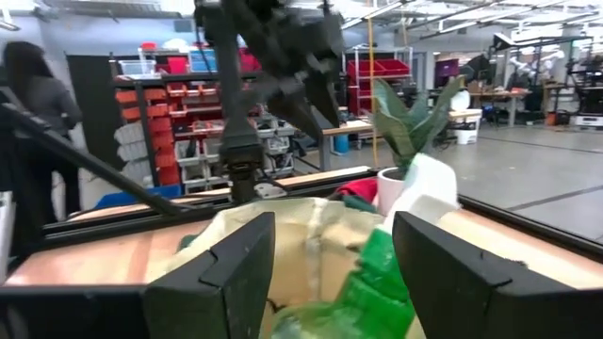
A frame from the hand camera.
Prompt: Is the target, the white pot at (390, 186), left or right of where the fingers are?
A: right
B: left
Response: A

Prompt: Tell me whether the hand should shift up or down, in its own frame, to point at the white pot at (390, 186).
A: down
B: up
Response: A

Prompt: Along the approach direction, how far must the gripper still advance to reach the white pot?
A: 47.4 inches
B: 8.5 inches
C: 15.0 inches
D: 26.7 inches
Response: C

